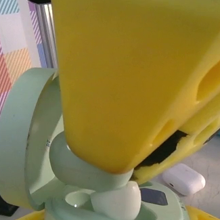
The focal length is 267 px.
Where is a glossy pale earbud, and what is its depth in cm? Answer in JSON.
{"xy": [118, 203], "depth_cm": 6.2}
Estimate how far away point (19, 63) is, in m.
0.701
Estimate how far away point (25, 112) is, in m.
0.061
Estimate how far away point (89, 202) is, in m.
0.068
